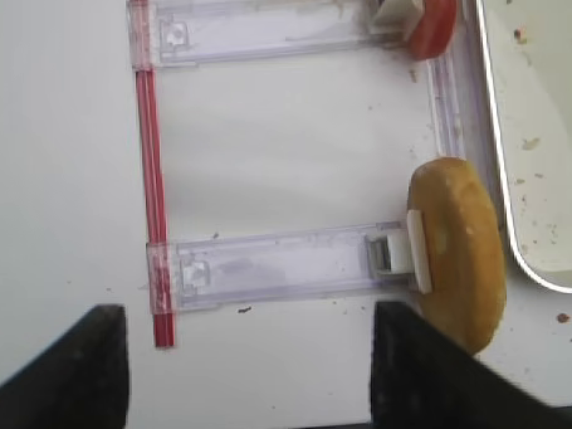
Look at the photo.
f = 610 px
The z-distance from the camera to pixel x=150, y=357 is 33 centimetres.
Pixel x=533, y=69 has a depth from the camera of 36 centimetres.
Pixel x=221, y=288 and pixel x=302, y=277 sit about 4 centimetres from each other.
Measured point to point, pixel x=230, y=337 and pixel x=425, y=412 are 25 centimetres apart.
The distance from the camera to pixel x=73, y=249 is 34 centimetres.
Relative to the camera, pixel x=302, y=277 sits at a depth of 34 centimetres.
Pixel x=221, y=288 appears at a camera distance of 34 centimetres.
